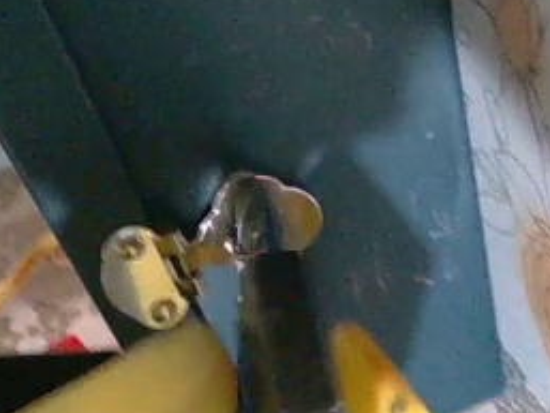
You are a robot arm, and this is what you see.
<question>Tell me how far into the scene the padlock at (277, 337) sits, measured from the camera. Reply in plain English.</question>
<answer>The z-distance from the camera to the padlock at (277, 337) is 10.5 cm.</answer>
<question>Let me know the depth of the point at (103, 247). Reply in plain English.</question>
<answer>From where the picture was taken, the point at (103, 247) is about 14.0 cm away.</answer>
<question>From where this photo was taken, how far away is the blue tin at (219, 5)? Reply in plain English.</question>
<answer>The range from the camera to the blue tin at (219, 5) is 12.9 cm.</answer>
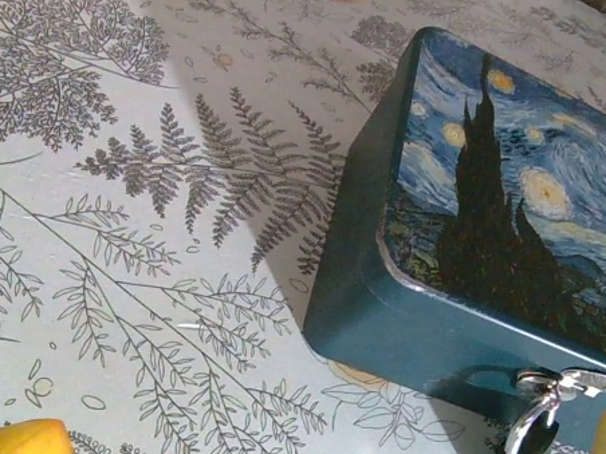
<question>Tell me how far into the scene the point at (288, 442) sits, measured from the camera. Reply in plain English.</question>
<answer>The z-distance from the camera to the point at (288, 442) is 18.7 cm.</answer>
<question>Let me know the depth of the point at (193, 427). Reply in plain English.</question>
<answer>From where the picture was taken, the point at (193, 427) is about 17.9 cm away.</answer>
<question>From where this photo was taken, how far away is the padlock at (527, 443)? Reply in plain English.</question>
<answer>The range from the camera to the padlock at (527, 443) is 18.7 cm.</answer>
